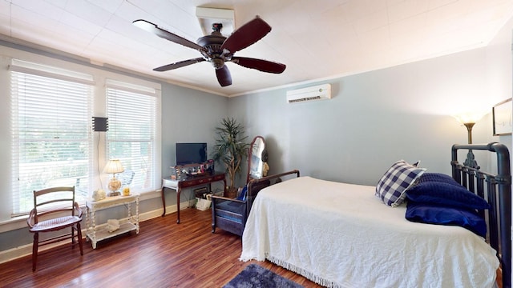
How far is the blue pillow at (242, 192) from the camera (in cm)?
257.8
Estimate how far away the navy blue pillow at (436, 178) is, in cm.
183.5
